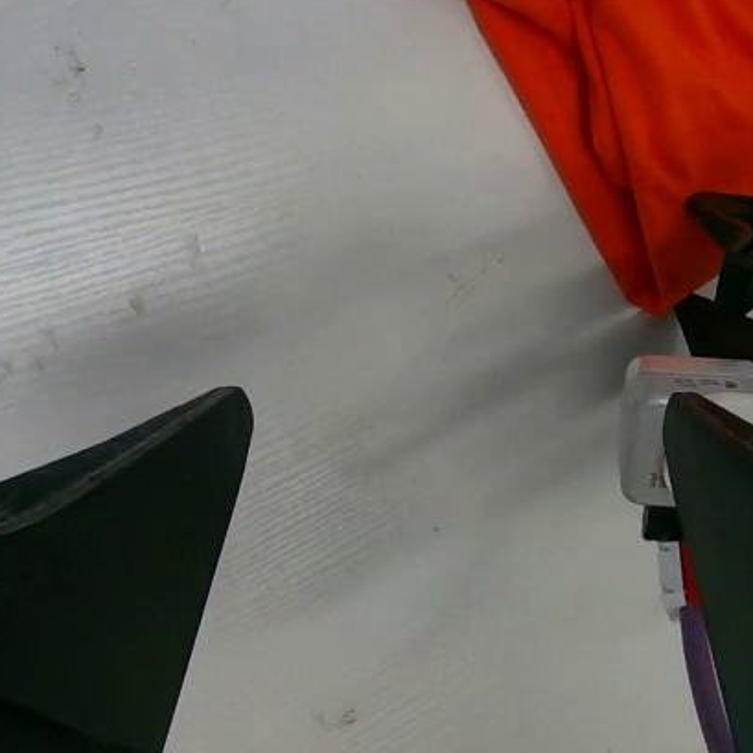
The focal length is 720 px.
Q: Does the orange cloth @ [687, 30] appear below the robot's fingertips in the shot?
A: no
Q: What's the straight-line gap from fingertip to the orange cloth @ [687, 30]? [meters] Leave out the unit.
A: 0.25
